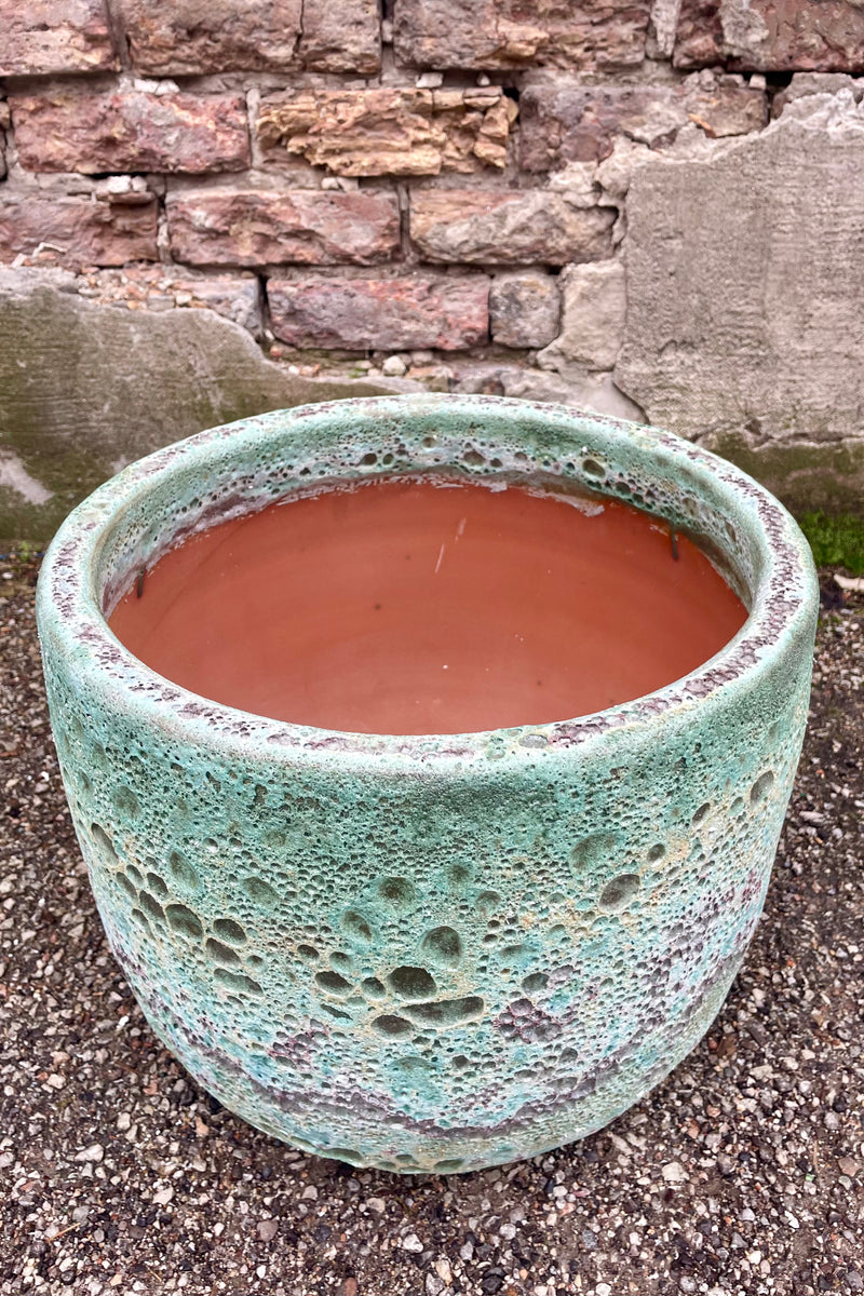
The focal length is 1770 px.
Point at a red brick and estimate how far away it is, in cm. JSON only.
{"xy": [631, 117], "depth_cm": 170.2}
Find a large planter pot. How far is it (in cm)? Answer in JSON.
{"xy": [427, 849], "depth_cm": 106.9}
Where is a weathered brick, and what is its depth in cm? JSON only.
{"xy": [390, 130], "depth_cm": 171.1}
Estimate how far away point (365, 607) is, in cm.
150.6
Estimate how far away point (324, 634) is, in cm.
149.8
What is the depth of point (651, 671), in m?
1.43
